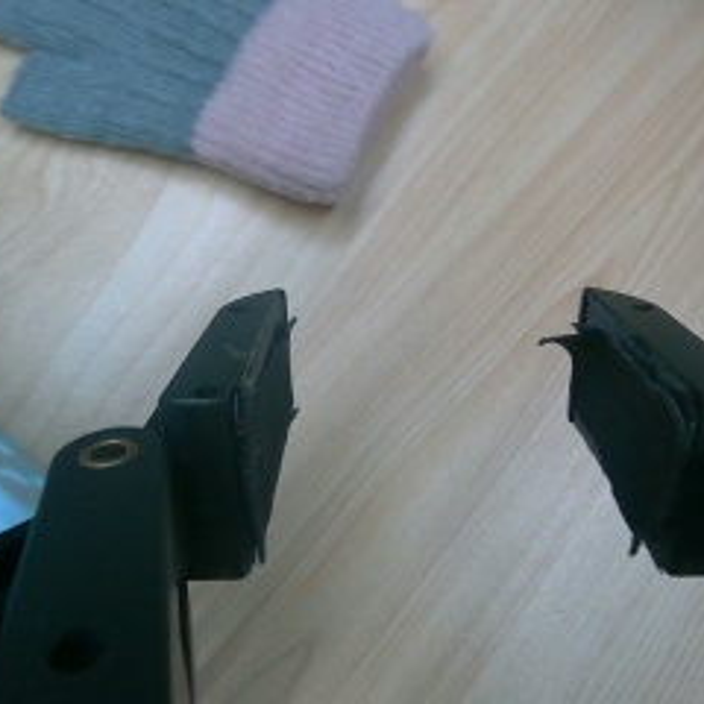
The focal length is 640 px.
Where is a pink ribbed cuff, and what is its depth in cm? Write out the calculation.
Location: (327, 54)
Opposite edges: (242, 48), (374, 124)
Apparent span = √((374 − 242)² + (124 − 48)²) = 152 px
Real span ≈ 5.0 cm
Distance from the camera = focal length × real span / apparent span = 640 × 5.0 / 152 = 21.1 cm
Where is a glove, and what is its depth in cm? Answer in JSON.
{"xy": [244, 86], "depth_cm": 20.4}
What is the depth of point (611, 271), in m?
0.213
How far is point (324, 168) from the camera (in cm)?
19.9
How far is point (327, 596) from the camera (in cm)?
17.8
